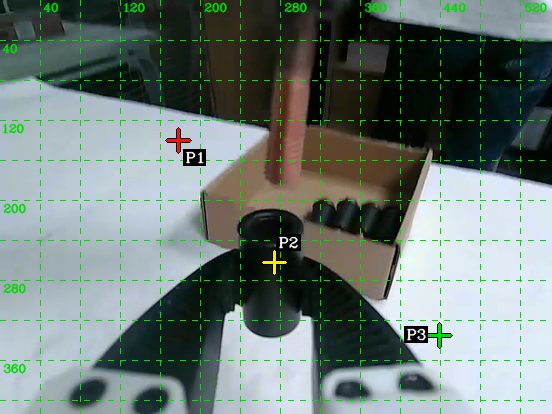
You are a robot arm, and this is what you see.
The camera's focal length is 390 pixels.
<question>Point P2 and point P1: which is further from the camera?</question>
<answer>Point P1</answer>
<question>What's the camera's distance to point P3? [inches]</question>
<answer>About 10.4 inches</answer>
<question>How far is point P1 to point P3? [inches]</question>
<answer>About 14.6 inches</answer>
